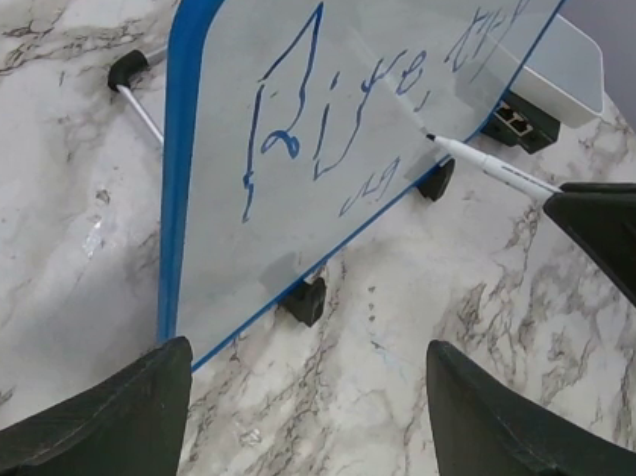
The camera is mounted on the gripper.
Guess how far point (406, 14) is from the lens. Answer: 19.1 cm.
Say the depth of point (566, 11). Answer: 59.9 cm.
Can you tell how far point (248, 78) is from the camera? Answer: 14.6 cm.
